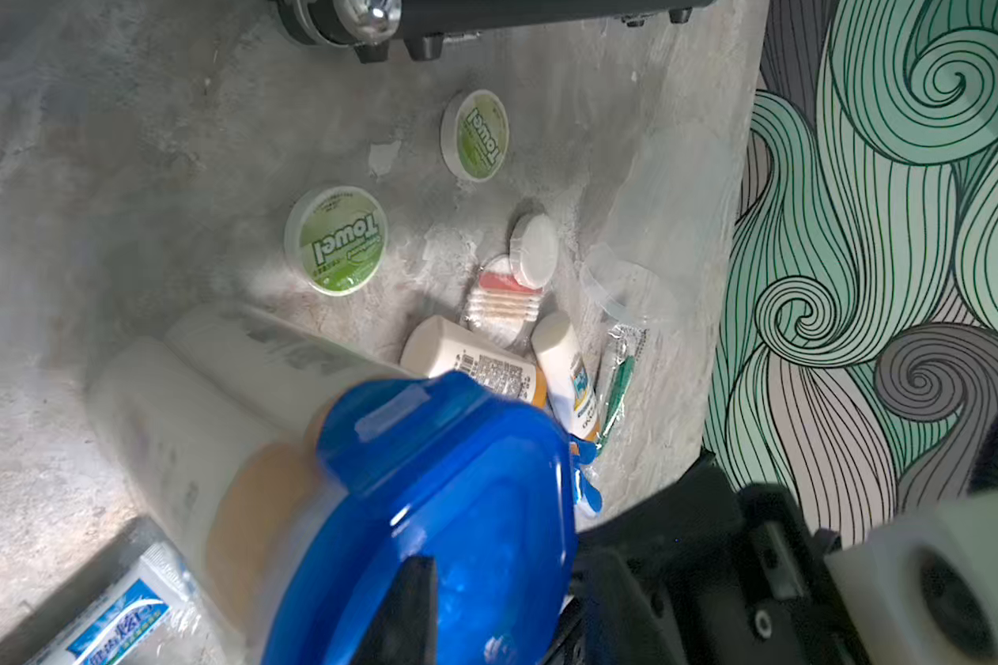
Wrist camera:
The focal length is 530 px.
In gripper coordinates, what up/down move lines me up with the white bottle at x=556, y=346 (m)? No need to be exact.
Go 0.12 m down.

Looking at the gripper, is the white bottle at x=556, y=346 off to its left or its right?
For the white bottle at x=556, y=346, it's right.

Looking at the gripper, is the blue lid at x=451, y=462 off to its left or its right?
For the blue lid at x=451, y=462, it's left.

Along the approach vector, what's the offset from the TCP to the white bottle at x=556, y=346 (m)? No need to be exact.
Something like 0.24 m.

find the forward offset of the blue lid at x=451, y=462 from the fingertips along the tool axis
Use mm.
Estimated 17 mm.

